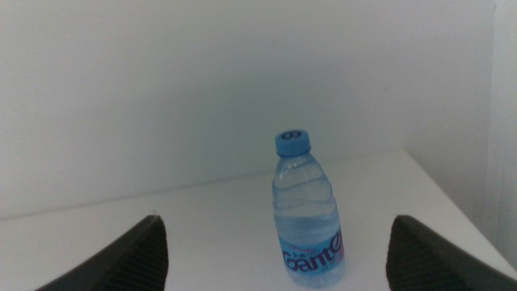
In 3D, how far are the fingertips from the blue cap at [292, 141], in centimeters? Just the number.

20.8

